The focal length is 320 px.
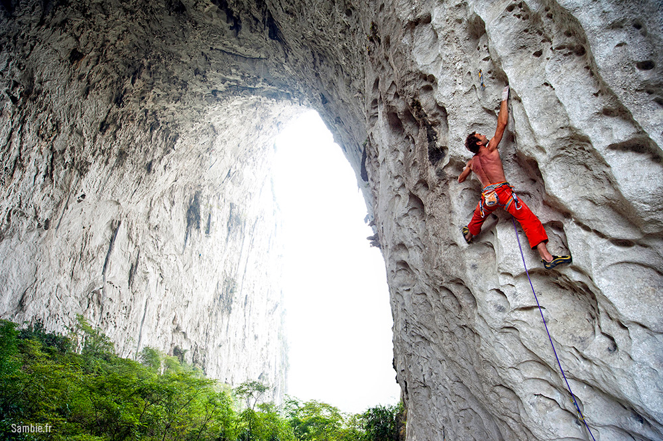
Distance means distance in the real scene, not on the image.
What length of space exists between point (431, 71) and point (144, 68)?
11522 mm

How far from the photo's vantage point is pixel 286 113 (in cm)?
1884

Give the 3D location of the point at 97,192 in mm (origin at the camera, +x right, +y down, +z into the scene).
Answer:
(-8151, -971, 11055)

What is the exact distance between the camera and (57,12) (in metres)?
8.88

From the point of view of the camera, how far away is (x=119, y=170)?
1163 cm

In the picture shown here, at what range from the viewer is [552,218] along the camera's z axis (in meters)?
2.89

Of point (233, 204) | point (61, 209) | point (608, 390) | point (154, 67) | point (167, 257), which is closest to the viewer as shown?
point (608, 390)

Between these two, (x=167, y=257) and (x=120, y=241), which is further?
(x=167, y=257)

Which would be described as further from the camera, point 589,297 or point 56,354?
point 56,354

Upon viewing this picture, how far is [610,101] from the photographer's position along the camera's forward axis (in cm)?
250

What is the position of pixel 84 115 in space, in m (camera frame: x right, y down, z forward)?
(-7.85, -3.33, 10.07)

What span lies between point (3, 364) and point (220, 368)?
13.6m

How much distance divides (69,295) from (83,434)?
24.2ft

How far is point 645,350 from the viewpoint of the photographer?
7.24 ft

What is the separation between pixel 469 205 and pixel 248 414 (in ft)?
24.0

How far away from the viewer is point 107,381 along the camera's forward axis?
6180mm

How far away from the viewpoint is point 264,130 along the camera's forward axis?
62.7 ft

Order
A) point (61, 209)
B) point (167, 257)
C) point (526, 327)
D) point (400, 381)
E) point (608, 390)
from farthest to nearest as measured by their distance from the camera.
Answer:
point (167, 257) > point (61, 209) > point (400, 381) > point (526, 327) > point (608, 390)

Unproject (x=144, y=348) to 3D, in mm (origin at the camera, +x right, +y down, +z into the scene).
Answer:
(-7571, 5173, 12812)

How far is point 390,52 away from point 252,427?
852cm

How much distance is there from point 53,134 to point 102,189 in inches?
92.5

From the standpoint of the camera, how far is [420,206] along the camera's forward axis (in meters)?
4.95
